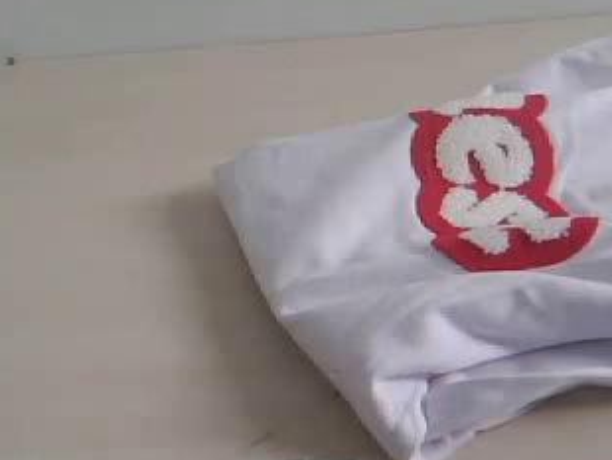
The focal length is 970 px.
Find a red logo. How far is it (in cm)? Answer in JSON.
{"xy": [484, 158], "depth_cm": 45.8}
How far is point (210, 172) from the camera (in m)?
0.537
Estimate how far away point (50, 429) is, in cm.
37.9
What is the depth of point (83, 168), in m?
0.551
